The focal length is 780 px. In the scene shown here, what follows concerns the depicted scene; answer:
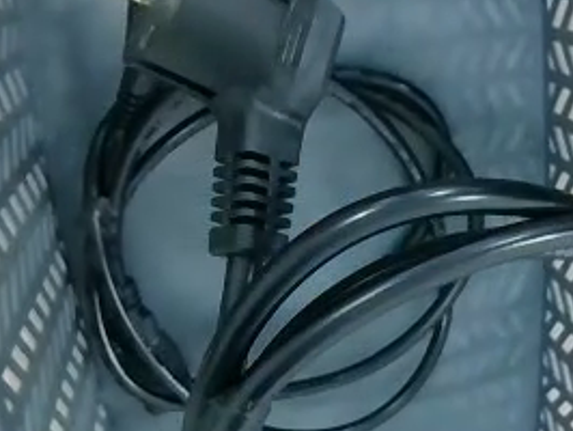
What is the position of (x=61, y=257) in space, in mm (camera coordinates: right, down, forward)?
(-86, 15, 293)

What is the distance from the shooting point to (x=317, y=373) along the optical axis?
1.115 feet

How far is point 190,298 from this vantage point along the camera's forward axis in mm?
322

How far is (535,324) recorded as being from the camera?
1.140 feet

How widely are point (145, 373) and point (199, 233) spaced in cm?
6.0

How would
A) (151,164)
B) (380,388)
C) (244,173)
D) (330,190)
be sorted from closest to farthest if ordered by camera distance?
(244,173) < (151,164) < (330,190) < (380,388)

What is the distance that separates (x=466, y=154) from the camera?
316 millimetres

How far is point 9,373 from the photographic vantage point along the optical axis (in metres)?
0.211

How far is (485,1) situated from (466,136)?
56 millimetres

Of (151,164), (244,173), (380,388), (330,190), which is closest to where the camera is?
(244,173)

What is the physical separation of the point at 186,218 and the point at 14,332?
10.3cm

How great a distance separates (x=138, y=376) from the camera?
1.000 feet

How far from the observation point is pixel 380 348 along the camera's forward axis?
0.339m

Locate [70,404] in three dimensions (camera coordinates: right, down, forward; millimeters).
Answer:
(-79, 66, 270)

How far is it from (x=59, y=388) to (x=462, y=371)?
0.185 metres

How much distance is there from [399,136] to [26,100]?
0.140m

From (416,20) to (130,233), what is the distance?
0.139 metres

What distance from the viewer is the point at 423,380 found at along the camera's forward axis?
33.1cm

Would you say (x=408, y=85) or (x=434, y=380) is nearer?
(x=408, y=85)

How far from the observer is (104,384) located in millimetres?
322

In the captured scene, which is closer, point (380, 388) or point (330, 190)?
point (330, 190)

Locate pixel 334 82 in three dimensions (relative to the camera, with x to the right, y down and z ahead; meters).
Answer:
(0.017, -0.049, 0.288)

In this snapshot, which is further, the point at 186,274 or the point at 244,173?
the point at 186,274
